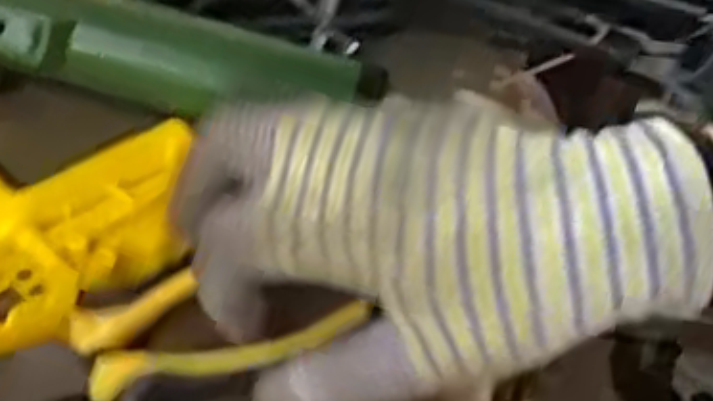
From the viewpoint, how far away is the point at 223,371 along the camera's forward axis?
0.369 metres

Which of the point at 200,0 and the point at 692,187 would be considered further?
the point at 200,0

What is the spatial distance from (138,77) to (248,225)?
0.128 metres

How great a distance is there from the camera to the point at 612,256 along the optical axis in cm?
33.1

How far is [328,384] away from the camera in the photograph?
35.1 centimetres

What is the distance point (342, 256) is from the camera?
335mm

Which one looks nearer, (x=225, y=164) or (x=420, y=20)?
(x=225, y=164)

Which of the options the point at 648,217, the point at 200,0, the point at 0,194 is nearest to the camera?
the point at 648,217

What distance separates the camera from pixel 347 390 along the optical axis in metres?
0.350

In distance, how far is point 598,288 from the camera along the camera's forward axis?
333 millimetres

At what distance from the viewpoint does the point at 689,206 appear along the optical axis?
1.068 feet

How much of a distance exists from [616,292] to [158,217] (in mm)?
175

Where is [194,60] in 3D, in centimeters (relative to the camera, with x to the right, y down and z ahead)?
(-6.3, -5.4, 44.6)

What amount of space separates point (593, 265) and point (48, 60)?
0.222 m

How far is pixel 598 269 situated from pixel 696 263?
0.027m

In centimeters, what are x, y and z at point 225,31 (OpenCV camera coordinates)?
(-5.1, -6.5, 44.6)

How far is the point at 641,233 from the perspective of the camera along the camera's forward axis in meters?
0.328

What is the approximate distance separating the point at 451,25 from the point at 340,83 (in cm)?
9.1

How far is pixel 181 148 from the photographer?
0.442 metres

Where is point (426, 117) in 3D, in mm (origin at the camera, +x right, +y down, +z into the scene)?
(22, -25, 360)

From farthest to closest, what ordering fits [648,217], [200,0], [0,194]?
[200,0] → [0,194] → [648,217]

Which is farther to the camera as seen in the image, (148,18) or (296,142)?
(148,18)
